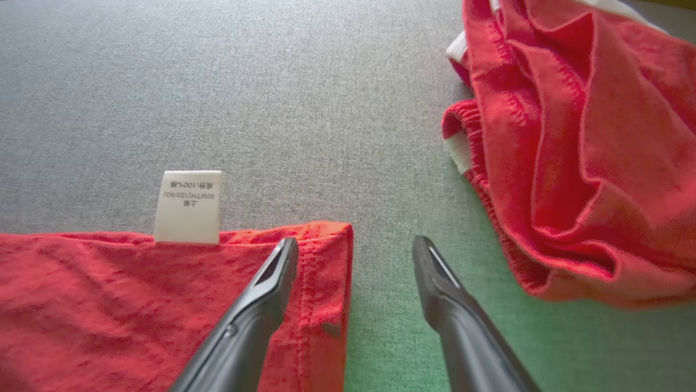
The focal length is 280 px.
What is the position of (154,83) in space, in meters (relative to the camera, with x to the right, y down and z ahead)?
(-0.117, -0.068, 0.175)

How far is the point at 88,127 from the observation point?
0.165m

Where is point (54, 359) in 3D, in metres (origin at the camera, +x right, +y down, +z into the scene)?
(-0.120, 0.066, 0.104)

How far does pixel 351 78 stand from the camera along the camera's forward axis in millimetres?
163

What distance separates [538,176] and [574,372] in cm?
7.7

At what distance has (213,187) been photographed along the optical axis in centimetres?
13.8

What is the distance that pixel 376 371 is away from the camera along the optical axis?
105 millimetres

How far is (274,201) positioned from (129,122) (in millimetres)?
104

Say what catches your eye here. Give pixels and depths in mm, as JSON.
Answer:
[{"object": "white care label", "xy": [188, 205], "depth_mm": 133}]

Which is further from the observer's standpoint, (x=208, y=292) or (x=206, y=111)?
(x=206, y=111)

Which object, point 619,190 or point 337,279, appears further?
point 337,279

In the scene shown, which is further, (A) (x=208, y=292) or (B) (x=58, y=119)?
(B) (x=58, y=119)

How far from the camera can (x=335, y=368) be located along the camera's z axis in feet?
0.345

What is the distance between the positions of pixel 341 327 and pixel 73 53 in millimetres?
258

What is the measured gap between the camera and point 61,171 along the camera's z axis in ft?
0.502

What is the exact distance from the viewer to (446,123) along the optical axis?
134 millimetres

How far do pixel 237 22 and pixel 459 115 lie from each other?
16.1cm

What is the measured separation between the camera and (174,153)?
15.1 cm
